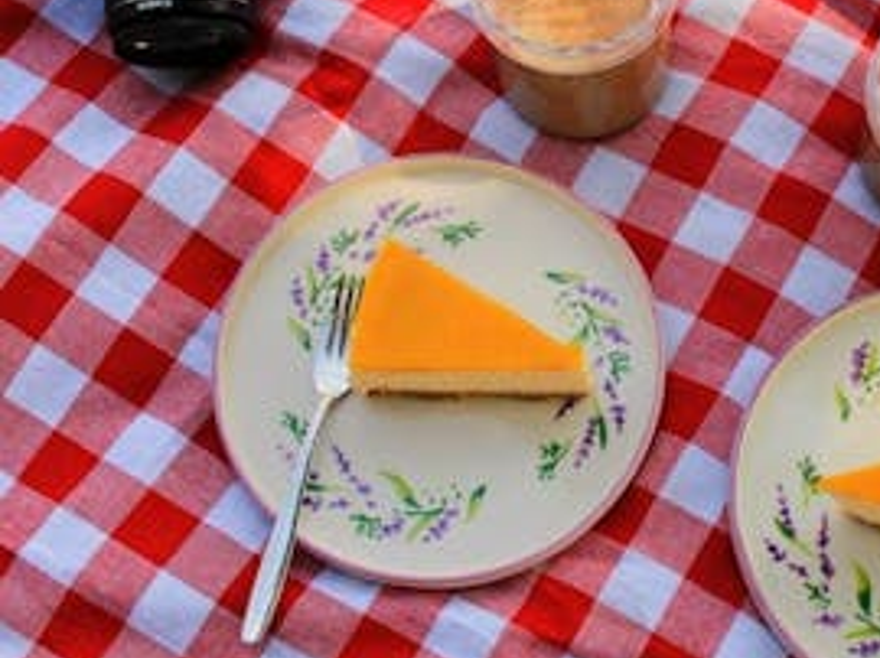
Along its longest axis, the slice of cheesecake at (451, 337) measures 10.4 centimeters.
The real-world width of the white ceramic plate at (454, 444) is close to 19.7 centimeters.
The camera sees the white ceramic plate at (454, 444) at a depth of 112.3 centimeters.
